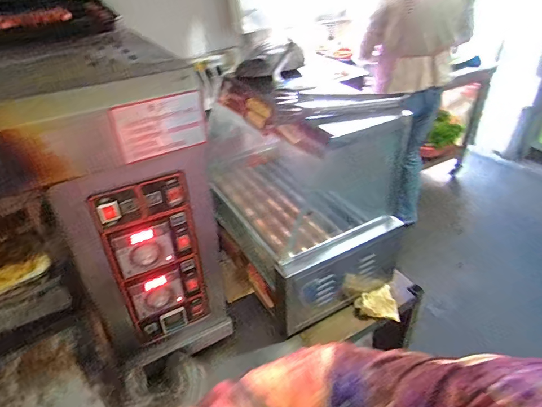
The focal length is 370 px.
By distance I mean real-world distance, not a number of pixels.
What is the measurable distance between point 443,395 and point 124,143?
0.48m

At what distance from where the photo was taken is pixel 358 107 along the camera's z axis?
0.90m

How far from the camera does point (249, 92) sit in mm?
951

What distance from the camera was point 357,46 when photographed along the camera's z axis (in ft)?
6.78

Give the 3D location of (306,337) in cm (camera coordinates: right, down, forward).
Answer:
(8.9, 33.7, 93.5)

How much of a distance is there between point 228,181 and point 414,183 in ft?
5.94

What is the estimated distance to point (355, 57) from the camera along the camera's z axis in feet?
7.07

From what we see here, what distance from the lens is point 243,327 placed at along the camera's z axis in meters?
0.90

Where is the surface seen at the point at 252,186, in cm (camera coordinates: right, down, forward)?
(-5.6, -5.2, 112.6)

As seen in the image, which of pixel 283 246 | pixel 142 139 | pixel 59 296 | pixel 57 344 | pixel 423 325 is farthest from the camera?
pixel 423 325

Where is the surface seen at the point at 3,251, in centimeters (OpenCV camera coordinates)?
(-56.4, 10.1, 78.2)

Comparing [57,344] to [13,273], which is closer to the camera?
[57,344]

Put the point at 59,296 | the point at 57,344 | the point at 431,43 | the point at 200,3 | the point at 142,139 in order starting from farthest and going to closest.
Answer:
1. the point at 431,43
2. the point at 200,3
3. the point at 59,296
4. the point at 57,344
5. the point at 142,139

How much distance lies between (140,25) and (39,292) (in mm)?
1011

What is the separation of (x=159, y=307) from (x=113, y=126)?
0.37 metres

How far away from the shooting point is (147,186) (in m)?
0.59

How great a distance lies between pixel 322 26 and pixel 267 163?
4.858ft

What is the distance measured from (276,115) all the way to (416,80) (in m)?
1.34

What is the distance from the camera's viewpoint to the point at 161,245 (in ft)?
2.15

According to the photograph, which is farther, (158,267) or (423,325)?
(423,325)

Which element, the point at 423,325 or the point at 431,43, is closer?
the point at 431,43

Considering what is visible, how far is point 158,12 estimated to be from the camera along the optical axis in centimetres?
131.5

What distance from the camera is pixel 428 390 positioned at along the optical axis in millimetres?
268
